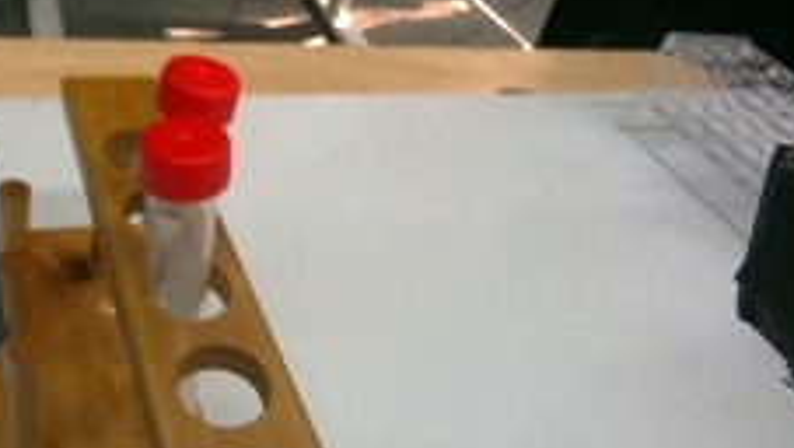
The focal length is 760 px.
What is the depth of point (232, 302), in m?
0.20
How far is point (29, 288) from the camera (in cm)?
21.5
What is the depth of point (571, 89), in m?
0.61
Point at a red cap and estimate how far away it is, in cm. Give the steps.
Position in the image: (187, 145)
Edge pixels: (141, 159), (229, 159)
Span in the image = 229 - 141 = 88 px
Real span: about 1.9 cm
Depth = focal length * real span / span in the image = 760 * 1.9 / 88 = 16.4 cm
